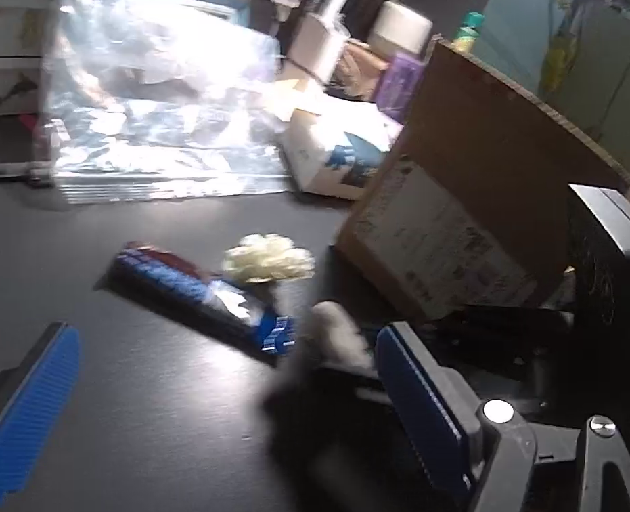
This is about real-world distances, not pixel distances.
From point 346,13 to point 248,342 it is 0.604 m.
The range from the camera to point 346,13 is 0.615 m.
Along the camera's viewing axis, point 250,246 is 0.249 m out.
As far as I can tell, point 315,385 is 0.229 m from the camera.
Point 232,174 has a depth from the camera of 0.337 m.
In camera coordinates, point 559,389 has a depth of 0.161 m.
